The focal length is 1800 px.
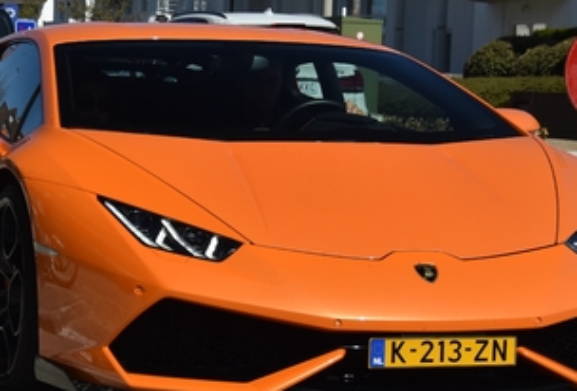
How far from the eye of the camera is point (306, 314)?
17.4ft

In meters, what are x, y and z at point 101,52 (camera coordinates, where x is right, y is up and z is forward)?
(-0.70, 0.54, 6.74)

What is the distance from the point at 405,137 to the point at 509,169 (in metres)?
0.43

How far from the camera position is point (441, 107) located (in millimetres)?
6855

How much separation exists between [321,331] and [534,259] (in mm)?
795

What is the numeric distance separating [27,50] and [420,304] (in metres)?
2.38

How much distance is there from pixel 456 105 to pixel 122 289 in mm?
1982

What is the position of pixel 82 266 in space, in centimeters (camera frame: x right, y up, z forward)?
(-64, -22, 555)

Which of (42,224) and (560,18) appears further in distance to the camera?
(560,18)

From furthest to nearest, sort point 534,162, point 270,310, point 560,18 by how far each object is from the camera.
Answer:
point 560,18, point 534,162, point 270,310

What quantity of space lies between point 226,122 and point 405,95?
0.84m

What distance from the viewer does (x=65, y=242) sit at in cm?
563

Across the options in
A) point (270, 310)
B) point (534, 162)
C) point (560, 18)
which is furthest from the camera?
point (560, 18)

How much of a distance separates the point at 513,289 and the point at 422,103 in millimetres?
1471

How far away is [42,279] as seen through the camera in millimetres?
5746

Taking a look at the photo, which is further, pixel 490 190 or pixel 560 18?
pixel 560 18

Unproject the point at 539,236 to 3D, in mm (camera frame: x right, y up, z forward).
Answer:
(812, -132, 5816)

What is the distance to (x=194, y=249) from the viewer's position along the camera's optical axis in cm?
546

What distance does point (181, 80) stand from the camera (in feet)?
21.7

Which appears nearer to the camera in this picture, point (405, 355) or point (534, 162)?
point (405, 355)

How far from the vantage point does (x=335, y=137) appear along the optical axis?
6.43 m

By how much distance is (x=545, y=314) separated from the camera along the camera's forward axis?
18.1 ft

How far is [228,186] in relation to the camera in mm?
5748
